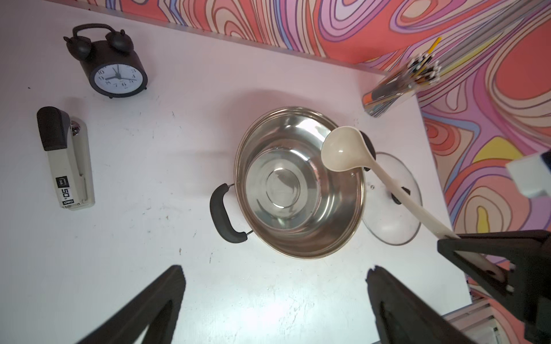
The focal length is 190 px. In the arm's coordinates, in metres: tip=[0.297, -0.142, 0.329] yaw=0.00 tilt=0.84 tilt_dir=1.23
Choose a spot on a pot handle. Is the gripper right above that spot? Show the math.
Pot handle: at (234, 237)
Spot straight below the gripper: (221, 246)
Gap right in the picture ≈ 0.005 m
Gap up in the picture ≈ 0.017 m
Picture right, in the arm's axes = (cos(yaw), sin(yaw)) = (cos(0.00), sin(0.00)) = (1.000, 0.000)
Picture up, in the arm's axes = (-sin(yaw), cos(yaw)) = (0.000, 1.000)
Move = gap right × picture right + gap up × picture up = 0.005 × (1.000, 0.000) + 0.017 × (0.000, 1.000) = (0.005, 0.017) m
Goal = tip + move = (0.297, -0.142) + (0.005, 0.017) = (0.302, -0.125) m
Distance to move = √(0.005² + 0.017²) = 0.018 m
Lined up (within 0.02 m)? 0.018 < 0.02, so yes
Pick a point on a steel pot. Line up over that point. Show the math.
Steel pot: at (301, 202)
Spot straight below the gripper: (221, 246)
Gap right in the picture ≈ 0.175 m
Gap up in the picture ≈ 0.088 m
Picture right, in the arm's axes = (cos(yaw), sin(yaw)) = (cos(0.00), sin(0.00)) = (1.000, 0.000)
Picture up, in the arm's axes = (-sin(yaw), cos(yaw)) = (0.000, 1.000)
Move = gap right × picture right + gap up × picture up = 0.175 × (1.000, 0.000) + 0.088 × (0.000, 1.000) = (0.175, 0.088) m
Goal = tip + move = (0.297, -0.142) + (0.175, 0.088) = (0.472, -0.054) m
Distance to move = √(0.175² + 0.088²) = 0.196 m
Already lined up (within 0.02 m)? 0.196 ≥ 0.02, so no
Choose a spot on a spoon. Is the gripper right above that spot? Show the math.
Spoon: at (345, 153)
Spot straight below the gripper: (221, 246)
Gap right in the picture ≈ 0.206 m
Gap up in the picture ≈ 0.158 m
Picture right, in the arm's axes = (cos(yaw), sin(yaw)) = (cos(0.00), sin(0.00)) = (1.000, 0.000)
Picture up, in the arm's axes = (-sin(yaw), cos(yaw)) = (0.000, 1.000)
Move = gap right × picture right + gap up × picture up = 0.206 × (1.000, 0.000) + 0.158 × (0.000, 1.000) = (0.206, 0.158) m
Goal = tip + move = (0.297, -0.142) + (0.206, 0.158) = (0.503, 0.016) m
Distance to move = √(0.206² + 0.158²) = 0.260 m
Lined up (within 0.02 m)? 0.260 ≥ 0.02, so no
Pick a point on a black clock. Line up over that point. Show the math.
Black clock: at (110, 60)
Spot straight below the gripper: (221, 246)
Gap right in the picture ≈ -0.205 m
Gap up in the picture ≈ 0.274 m
Picture right, in the arm's axes = (cos(yaw), sin(yaw)) = (cos(0.00), sin(0.00)) = (1.000, 0.000)
Picture up, in the arm's axes = (-sin(yaw), cos(yaw)) = (0.000, 1.000)
Move = gap right × picture right + gap up × picture up = -0.205 × (1.000, 0.000) + 0.274 × (0.000, 1.000) = (-0.205, 0.274) m
Goal = tip + move = (0.297, -0.142) + (-0.205, 0.274) = (0.092, 0.132) m
Distance to move = √((-0.205)² + 0.274²) = 0.342 m
Already lined up (within 0.02 m)? 0.342 ≥ 0.02, so no
